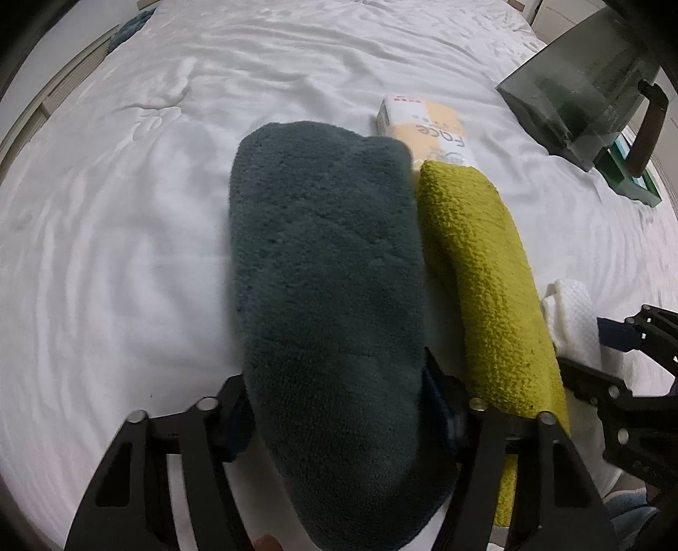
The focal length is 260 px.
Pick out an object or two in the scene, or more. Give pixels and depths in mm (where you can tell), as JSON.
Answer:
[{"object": "white bed", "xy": [126, 220], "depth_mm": 114}, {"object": "dark teal towel", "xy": [326, 254], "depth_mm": 68}, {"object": "yellow-green towel", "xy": [479, 263], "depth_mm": 81}, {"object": "green box", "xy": [629, 180]}, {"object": "white waffle cloth", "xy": [572, 313]}]

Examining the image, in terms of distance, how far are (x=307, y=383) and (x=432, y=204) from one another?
7.8cm

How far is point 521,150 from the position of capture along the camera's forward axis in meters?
0.153

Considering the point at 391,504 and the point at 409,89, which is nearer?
the point at 391,504

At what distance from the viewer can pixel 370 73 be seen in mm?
165

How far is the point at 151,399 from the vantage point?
90mm

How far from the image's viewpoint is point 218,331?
0.103 meters

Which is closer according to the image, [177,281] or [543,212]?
[177,281]

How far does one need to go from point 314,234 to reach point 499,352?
0.239 ft

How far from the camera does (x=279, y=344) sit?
0.212 feet

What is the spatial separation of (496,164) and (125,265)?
0.789ft

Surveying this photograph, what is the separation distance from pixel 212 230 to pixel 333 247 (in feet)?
0.254

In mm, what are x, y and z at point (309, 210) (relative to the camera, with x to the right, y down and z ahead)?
(-8, -21, 69)

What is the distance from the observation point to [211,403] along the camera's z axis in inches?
2.82

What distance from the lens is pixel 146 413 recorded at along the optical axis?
62 millimetres

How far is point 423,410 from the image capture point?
7.7 cm

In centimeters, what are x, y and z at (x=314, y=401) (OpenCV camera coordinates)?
(-0.6, 3.0, 6.4)
